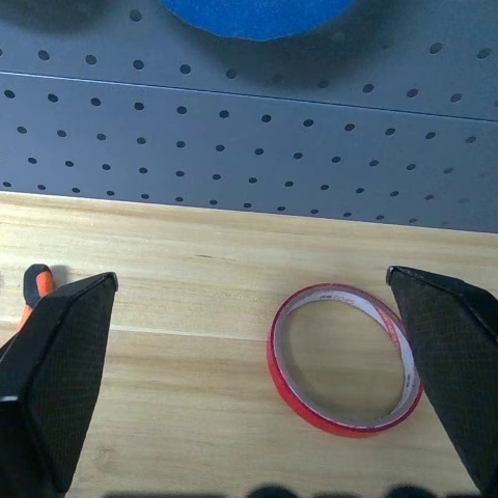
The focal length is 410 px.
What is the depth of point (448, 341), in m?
0.08
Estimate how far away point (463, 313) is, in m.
0.07
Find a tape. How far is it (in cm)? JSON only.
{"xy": [340, 425], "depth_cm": 20.2}
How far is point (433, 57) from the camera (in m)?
0.20
